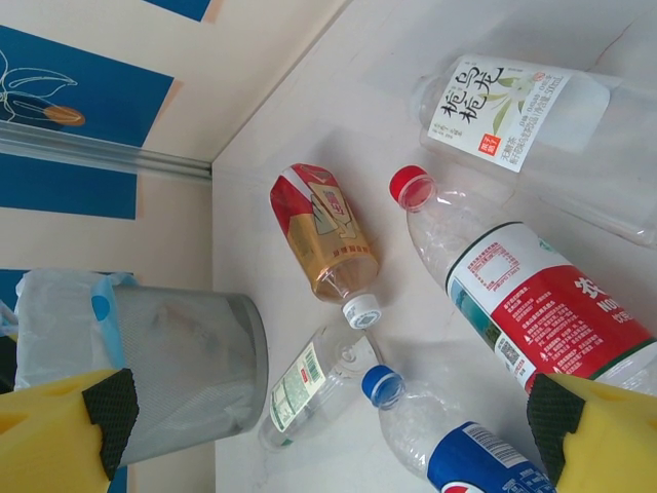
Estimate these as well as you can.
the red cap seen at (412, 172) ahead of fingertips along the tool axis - 23.1 centimeters.
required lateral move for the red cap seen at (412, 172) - Right.
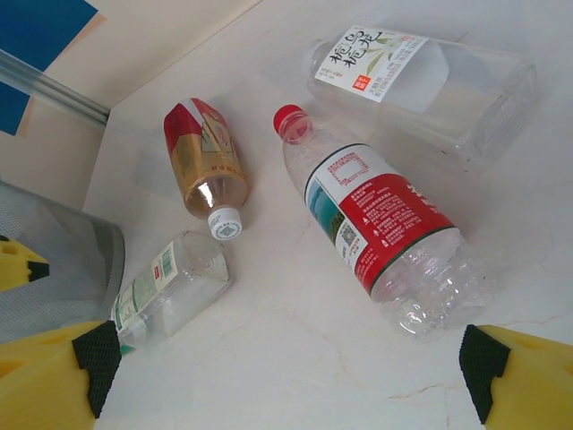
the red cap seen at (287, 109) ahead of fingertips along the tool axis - 25.8 centimeters.
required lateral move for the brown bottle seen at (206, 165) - Left.
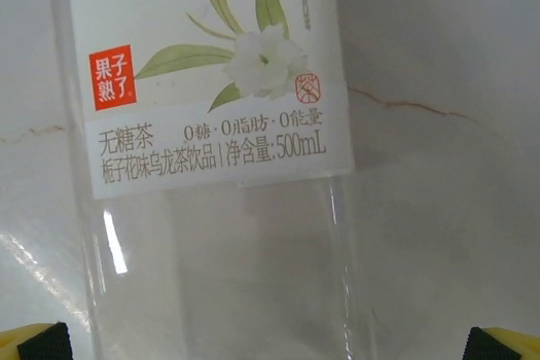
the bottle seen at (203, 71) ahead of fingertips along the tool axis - 1.8 centimeters.
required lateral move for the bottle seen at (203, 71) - Left.
